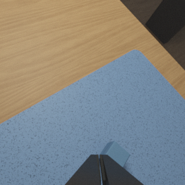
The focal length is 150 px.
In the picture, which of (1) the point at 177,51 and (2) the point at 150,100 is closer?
(2) the point at 150,100

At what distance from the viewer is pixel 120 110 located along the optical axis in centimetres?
26.8

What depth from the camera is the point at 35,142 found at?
8.19 inches

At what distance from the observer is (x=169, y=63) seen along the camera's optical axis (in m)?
0.358

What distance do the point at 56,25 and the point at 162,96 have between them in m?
0.257

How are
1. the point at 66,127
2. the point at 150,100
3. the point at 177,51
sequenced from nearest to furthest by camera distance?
the point at 66,127
the point at 150,100
the point at 177,51

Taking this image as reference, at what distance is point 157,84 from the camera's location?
12.58 inches

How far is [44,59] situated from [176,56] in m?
1.665

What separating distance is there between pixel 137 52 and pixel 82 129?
213 mm

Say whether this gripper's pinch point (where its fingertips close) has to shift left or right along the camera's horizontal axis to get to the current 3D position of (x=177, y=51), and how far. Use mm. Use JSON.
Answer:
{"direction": "right", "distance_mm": 882}

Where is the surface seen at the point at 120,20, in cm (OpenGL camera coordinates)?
(6.6, 17.4, -37.2)

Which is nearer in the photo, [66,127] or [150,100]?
[66,127]

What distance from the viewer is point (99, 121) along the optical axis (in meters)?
0.249

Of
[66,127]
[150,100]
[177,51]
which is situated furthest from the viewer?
[177,51]

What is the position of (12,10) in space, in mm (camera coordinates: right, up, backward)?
(-158, 161, -291)

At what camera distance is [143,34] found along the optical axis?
375 millimetres

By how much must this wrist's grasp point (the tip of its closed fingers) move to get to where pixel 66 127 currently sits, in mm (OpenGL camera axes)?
(-45, 0, -103)

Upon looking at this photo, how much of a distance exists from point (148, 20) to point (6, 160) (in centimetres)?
179.6

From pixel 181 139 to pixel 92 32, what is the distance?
0.269 meters

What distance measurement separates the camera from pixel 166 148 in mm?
264

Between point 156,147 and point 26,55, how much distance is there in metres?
0.271

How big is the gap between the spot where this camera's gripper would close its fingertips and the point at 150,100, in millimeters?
205

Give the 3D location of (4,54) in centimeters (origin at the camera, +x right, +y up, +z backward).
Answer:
(-14.8, 6.4, -24.8)

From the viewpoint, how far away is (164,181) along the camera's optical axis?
240 mm

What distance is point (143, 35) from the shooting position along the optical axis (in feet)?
1.225
